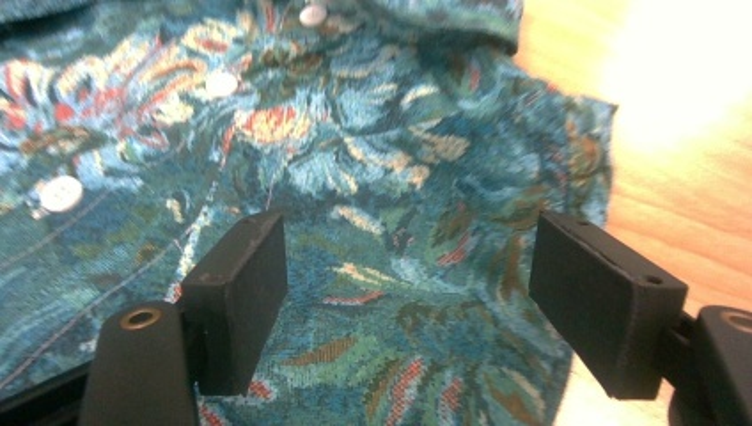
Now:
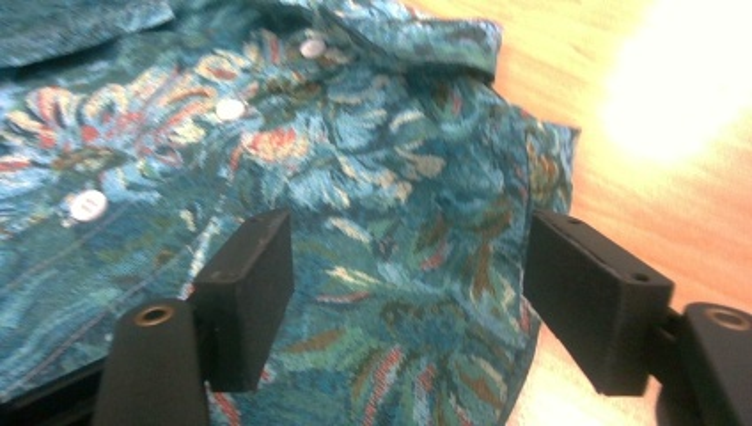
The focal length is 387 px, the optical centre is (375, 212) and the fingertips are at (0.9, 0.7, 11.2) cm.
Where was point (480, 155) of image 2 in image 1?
[511, 136]
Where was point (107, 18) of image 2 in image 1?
out of view
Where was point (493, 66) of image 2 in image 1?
[516, 34]
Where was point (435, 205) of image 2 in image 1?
[456, 191]
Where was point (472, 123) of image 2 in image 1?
[493, 99]
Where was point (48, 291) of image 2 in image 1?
[15, 293]
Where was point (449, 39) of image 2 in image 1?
[467, 4]
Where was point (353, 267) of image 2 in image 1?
[364, 263]
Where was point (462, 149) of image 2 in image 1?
[489, 129]
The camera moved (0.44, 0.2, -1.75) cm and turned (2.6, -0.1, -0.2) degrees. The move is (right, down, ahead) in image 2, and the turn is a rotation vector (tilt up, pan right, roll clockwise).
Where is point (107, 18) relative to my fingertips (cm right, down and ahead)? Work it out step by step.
In image 1: out of view, so can't triangulate
Depth: about 20.0 cm
Right of the camera: about -14.0 cm
Down from the camera: about -10.1 cm
From the fingertips = (right, down, depth) - fingertips = (-14.0, -10.1, 20.0) - (0.9, 0.7, 11.2) = (-14.9, -10.8, 8.8) cm
Between the fingers? no
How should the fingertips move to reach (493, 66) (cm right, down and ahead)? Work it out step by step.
In image 1: (516, 34)
Lens distortion: small
Corrected for the turn = (516, 34) rotated by (-2.6, 0.1, 0.2) degrees = (515, 55)
Disparity in x = 515 - 493 = 22 px
Pixels from centre = 515 - 375 = 140 px
Depth = (focal length * move right - pixels from centre * move ahead) / disparity = (387 * 0.44 - 140 * (-1.75)) / 22 = (170.28 - (-245)) / 22 = 415.28 / 22 = 18.9 cm
Right of the camera = (x - centre x) * depth / focal length = (493 - 375) * 18.9 / 387 = 5.8 cm
Down from the camera = (y - centre y) * depth / focal length = (66 - 212) * 18.9 / 387 = -7.1 cm
From the fingertips = (right, down, depth) - fingertips = (5.8, -7.1, 18.9) - (0.9, 0.7, 11.2) = (4.9, -7.8, 7.7) cm
Between the fingers? no
